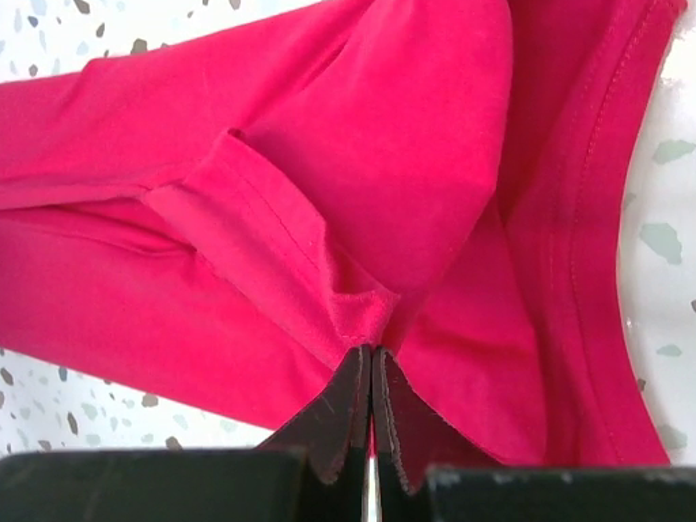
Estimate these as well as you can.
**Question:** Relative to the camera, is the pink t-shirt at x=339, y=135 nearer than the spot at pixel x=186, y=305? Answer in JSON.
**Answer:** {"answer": true}

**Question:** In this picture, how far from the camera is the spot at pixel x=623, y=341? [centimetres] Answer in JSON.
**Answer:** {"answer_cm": 21.0}

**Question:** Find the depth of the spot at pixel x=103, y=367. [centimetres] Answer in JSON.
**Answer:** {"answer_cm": 41.1}

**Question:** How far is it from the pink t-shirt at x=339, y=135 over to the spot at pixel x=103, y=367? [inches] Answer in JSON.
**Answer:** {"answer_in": 11.5}

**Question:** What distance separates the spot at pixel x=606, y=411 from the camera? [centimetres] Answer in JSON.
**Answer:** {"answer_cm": 21.7}

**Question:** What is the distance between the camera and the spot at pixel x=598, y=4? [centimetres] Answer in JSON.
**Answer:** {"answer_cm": 19.2}

